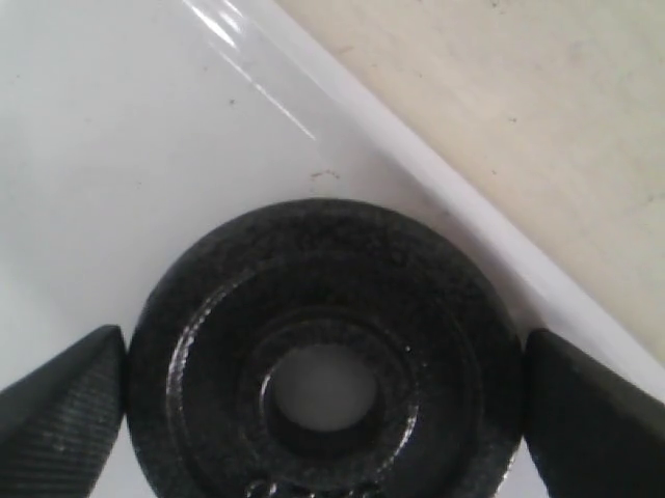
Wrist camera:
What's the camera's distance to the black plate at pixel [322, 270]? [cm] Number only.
10.7
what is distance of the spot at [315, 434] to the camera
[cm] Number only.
11.7
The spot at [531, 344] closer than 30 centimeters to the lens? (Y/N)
Y.
